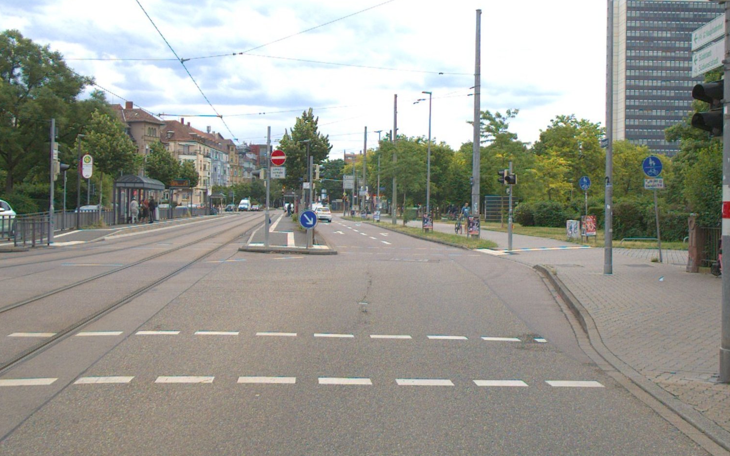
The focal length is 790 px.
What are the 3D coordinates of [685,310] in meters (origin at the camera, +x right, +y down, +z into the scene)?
(4.88, 1.19, 11.88)

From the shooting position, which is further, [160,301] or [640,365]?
[160,301]

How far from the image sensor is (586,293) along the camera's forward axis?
14.3m

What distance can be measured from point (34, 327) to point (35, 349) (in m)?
1.76

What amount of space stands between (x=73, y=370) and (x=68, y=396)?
1.12 meters

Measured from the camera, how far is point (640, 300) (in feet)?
43.1

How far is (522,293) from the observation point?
51.9ft

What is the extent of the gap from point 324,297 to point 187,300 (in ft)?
7.85

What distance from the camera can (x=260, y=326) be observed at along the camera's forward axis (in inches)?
404

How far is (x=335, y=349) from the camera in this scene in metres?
8.71

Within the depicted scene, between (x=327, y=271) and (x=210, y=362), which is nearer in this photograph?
(x=210, y=362)

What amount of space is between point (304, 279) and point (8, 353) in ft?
31.1

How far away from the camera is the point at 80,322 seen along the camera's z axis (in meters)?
10.5

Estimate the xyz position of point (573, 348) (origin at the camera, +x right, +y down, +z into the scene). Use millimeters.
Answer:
(2476, 1362, 9306)

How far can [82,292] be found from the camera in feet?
47.1

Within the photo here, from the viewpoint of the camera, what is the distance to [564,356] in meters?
8.65

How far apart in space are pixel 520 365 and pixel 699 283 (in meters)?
9.24

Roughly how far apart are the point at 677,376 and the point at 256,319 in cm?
570

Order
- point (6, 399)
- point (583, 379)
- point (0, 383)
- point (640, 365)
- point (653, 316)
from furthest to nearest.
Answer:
point (653, 316) → point (640, 365) → point (583, 379) → point (0, 383) → point (6, 399)

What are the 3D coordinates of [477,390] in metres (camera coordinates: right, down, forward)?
(0.98, 1.35, 6.87)

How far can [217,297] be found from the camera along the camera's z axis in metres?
13.4

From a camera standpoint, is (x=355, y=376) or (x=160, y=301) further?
(x=160, y=301)

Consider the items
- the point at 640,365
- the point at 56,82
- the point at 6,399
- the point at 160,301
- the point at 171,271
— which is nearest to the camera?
the point at 6,399
